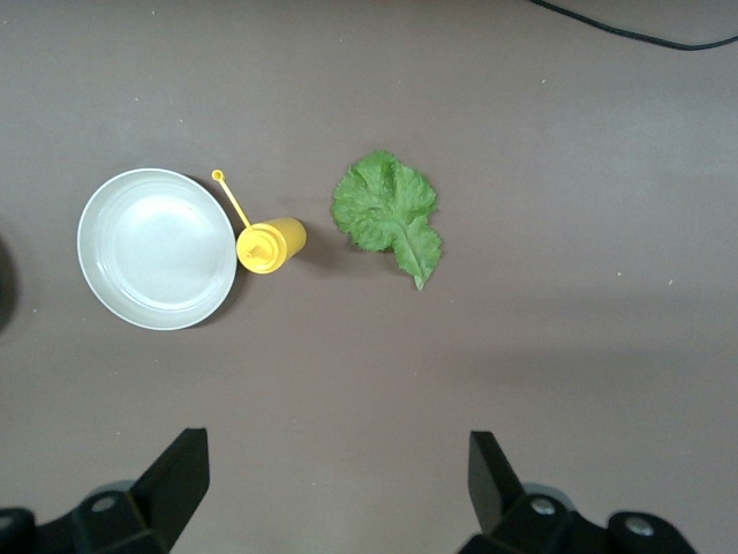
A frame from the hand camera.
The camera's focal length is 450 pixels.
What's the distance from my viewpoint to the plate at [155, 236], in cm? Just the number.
55.3
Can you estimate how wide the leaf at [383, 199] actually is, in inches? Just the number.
5.5
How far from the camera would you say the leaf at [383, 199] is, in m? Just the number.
0.530
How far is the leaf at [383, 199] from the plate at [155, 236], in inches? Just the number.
11.3
